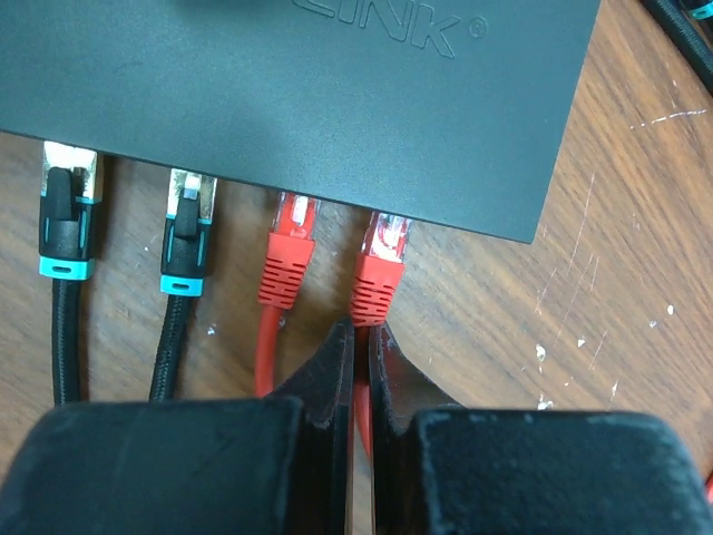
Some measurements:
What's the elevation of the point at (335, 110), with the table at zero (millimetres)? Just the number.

26

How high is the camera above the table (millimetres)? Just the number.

140

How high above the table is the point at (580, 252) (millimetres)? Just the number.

0

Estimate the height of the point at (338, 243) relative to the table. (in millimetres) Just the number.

0

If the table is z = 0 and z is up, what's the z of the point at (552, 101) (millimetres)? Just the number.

28

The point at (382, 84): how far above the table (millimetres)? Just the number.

27

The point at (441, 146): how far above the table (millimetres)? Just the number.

27

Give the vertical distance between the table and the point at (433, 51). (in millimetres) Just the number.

27

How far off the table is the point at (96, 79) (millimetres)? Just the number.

26

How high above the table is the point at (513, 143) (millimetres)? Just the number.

28

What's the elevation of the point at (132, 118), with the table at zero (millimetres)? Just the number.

25

